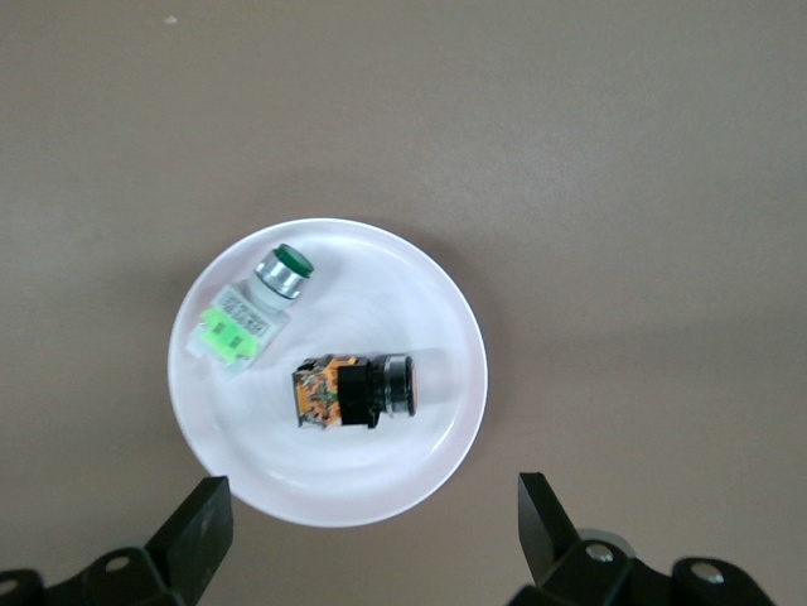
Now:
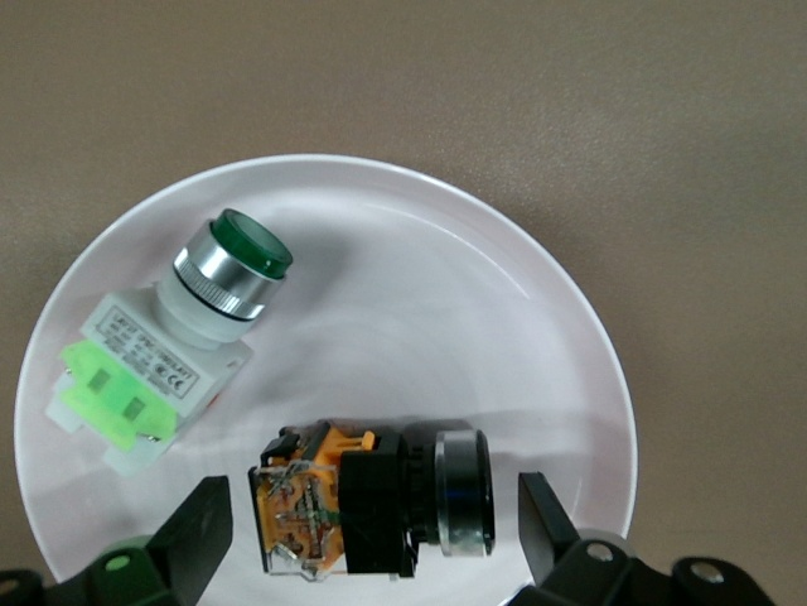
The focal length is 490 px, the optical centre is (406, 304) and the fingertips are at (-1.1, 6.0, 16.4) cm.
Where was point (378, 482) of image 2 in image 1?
[356, 378]
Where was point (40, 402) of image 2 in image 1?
[183, 341]
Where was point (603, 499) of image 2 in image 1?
[472, 395]
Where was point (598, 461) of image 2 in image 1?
[470, 375]
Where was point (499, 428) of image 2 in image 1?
[420, 357]
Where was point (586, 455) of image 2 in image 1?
[465, 372]
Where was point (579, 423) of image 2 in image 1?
[460, 355]
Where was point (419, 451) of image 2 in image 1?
[377, 366]
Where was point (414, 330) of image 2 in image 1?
[377, 305]
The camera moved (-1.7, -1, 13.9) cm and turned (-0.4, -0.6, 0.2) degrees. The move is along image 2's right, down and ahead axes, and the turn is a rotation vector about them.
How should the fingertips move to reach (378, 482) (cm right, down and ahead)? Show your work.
Match in image 1: (356, 378)
Lens distortion: small
Without the rotation = (356, 378) rotated by (0.4, 0.6, -0.2) degrees = (361, 375)
Parallax in y = 375 - 482 = -107 px
Pixels from centre = 375 - 304 = 71 px
Depth = (focal length × move down - pixels from centre × move ahead) / parallax = (490 × (-1) - 71 × 13.9) / (-107) = (-490 - 986.9) / (-107) = -1476.9 / (-107) = 13.8 cm
Right of the camera = (x - centre x) × depth / focal length = (378 - 406) × 13.8 / 490 = -0.8 cm
Down from the camera = (y - centre y) × depth / focal length = (482 - 304) × 13.8 / 490 = 5.0 cm
From the fingertips = (right, down, depth) - fingertips = (-0.8, 5.0, 13.8) - (-1.1, 6.0, 16.4) = (0.3, -1.0, -2.6) cm
Between the fingers? maybe
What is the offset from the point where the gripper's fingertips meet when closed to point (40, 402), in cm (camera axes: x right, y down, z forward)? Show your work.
Match in image 1: (183, 341)
Lens distortion: small
Without the rotation = (183, 341) rotated by (0.4, 0.6, -0.2) degrees = (189, 338)
Parallax in x = 189 - 40 = 149 px
Pixels from centre = 189 - 406 = -217 px
Depth = (focal length × move right - pixels from centre × move ahead) / parallax = (490 × (-1.7) - (-217) × 13.9) / 149 = (-833 - (-3016.3)) / 149 = 2183.3 / 149 = 14.7 cm
Right of the camera = (x - centre x) × depth / focal length = (40 - 406) × 14.7 / 490 = -11.0 cm
Down from the camera = (y - centre y) × depth / focal length = (402 - 304) × 14.7 / 490 = 2.9 cm
From the fingertips = (right, down, depth) - fingertips = (-11.0, 2.9, 14.7) - (-1.1, 6.0, 16.4) = (-9.9, -3.1, -1.7) cm
Between the fingers? no
